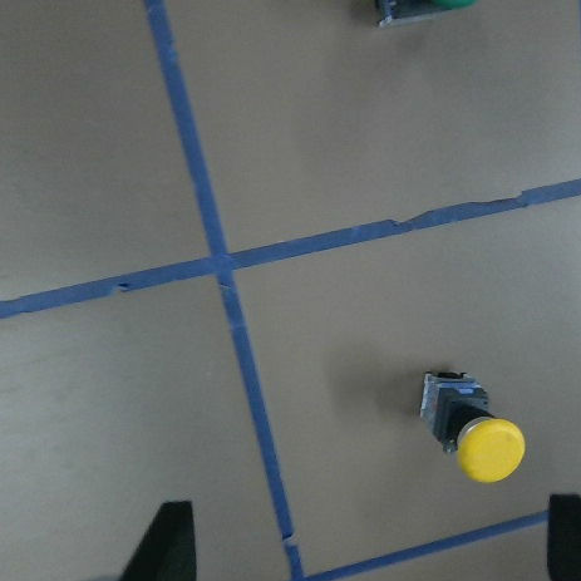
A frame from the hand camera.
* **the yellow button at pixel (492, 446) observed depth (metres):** 0.317
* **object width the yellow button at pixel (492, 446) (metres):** 0.038
